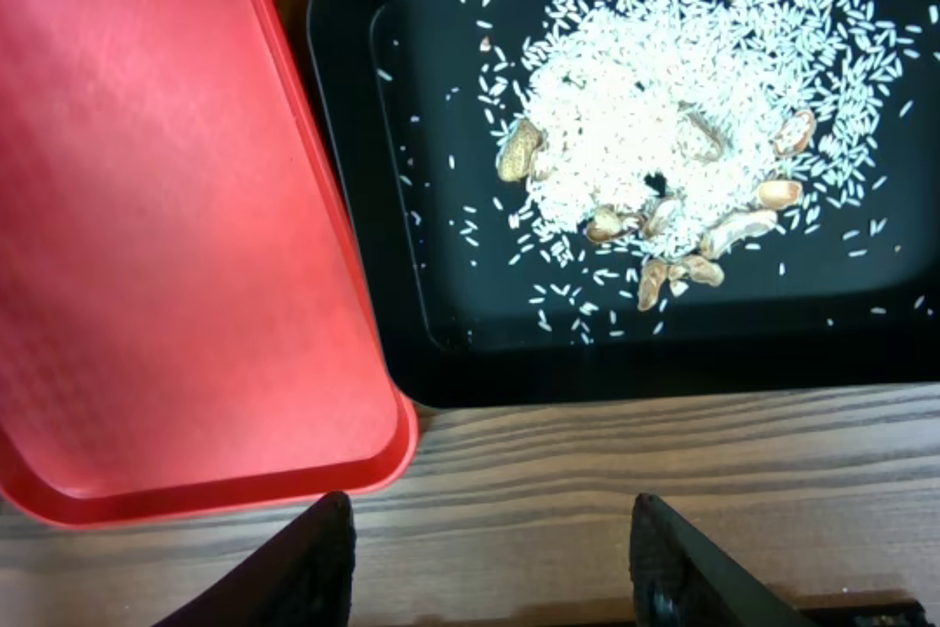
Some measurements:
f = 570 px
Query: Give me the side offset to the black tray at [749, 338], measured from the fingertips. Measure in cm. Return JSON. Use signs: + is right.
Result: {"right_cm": 12.0}
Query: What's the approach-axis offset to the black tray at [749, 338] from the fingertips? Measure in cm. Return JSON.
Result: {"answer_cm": 16.4}
